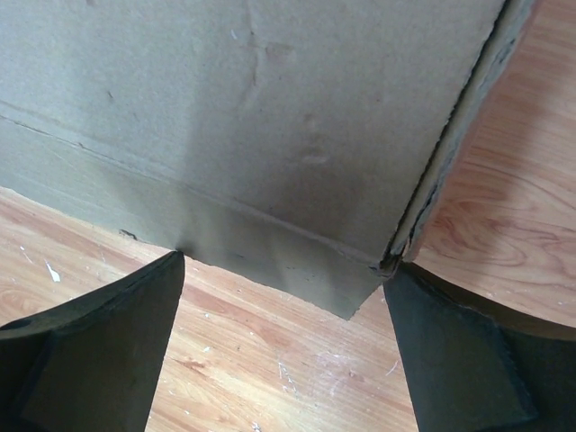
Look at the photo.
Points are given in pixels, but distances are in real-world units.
How far apart, point to point, are the spot at [472, 342] and the spot at [120, 355]?
Answer: 8.8 cm
What is the Euclidean distance between the spot at [186, 165] and the spot at [189, 115]?
Answer: 1.4 cm
Where along the depth axis is the spot at [472, 342], counting from the camera?
Answer: 7.9 cm
How far is the spot at [120, 355] from me, looking through this camera?
Answer: 9.3 cm
What's the range from the camera to the spot at [152, 340]?
Answer: 11.5 cm
From the camera, how far is the spot at [189, 115]?
Answer: 8.9 cm
What's the camera's distance to the spot at [468, 312]?
Answer: 8.4 cm
